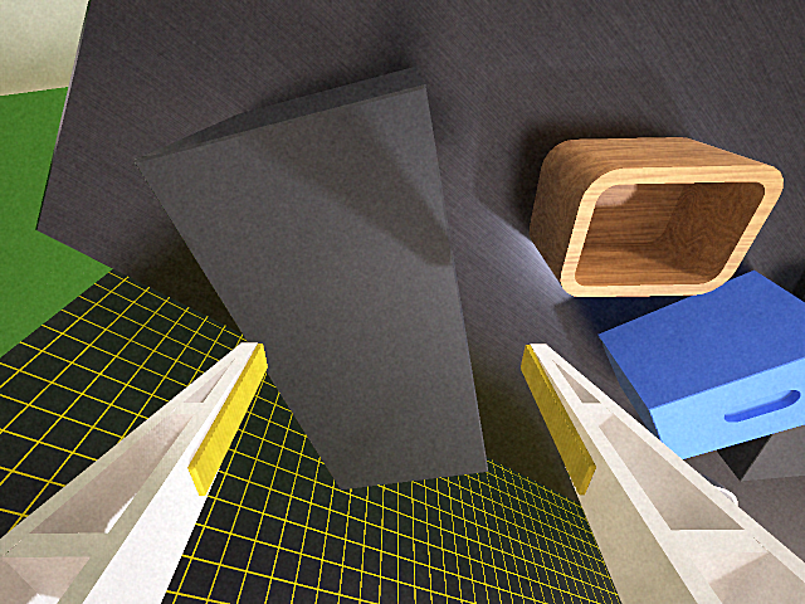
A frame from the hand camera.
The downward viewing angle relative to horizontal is 55°.
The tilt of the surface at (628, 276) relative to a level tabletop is 90°.
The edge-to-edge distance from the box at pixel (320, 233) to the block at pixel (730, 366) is 9.3 cm.
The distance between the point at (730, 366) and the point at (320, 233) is 22.4 cm.
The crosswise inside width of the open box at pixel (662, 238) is 4.8 cm.
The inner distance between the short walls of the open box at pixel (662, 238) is 6.7 cm.
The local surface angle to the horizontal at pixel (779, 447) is 0°.
